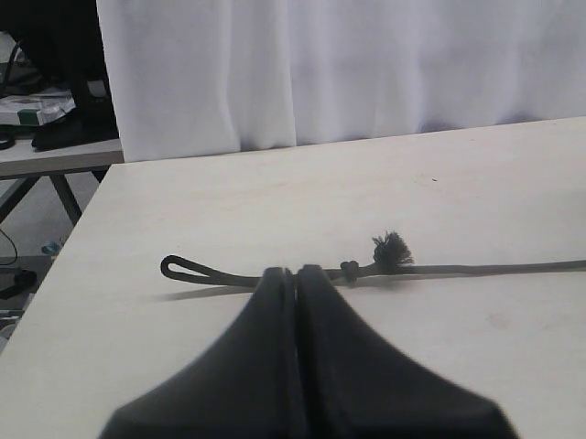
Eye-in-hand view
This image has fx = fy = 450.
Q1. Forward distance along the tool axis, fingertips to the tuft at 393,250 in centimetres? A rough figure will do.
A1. roughly 29 cm

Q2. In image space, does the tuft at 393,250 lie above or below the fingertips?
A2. above

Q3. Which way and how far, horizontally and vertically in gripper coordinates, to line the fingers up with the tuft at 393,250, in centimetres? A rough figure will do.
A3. right: 10 cm, then down: 13 cm

